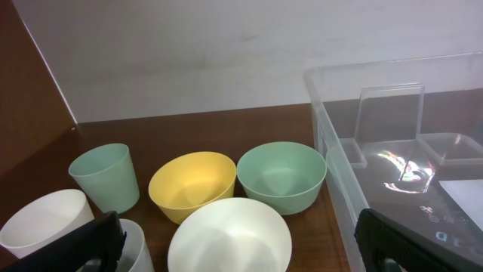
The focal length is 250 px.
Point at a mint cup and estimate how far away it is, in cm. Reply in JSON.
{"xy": [282, 167], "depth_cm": 38.7}
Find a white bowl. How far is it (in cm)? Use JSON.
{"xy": [232, 238], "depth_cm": 28.4}
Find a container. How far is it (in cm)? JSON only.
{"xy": [193, 180], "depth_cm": 38.8}
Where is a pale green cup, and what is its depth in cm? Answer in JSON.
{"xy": [101, 159], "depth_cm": 35.8}
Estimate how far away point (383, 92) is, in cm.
38.8
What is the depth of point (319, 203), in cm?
32.3
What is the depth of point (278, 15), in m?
0.523
